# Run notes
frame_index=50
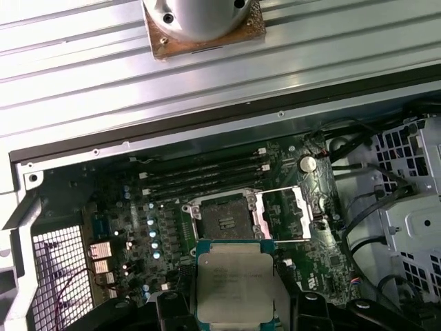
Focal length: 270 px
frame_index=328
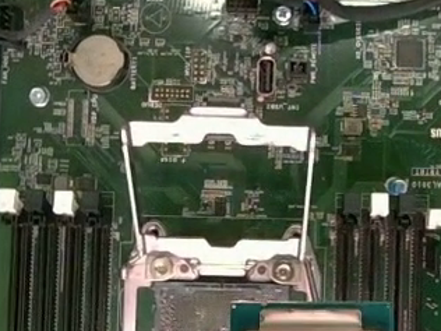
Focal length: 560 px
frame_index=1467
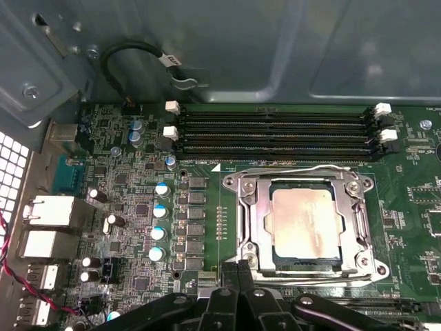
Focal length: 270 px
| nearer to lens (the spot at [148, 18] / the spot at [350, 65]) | spot at [148, 18] |
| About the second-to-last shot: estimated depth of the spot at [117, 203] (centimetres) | 22 |
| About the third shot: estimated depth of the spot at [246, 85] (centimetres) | 20 |
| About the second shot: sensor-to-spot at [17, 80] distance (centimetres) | 23 |
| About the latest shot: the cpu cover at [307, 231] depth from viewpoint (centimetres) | 17 |
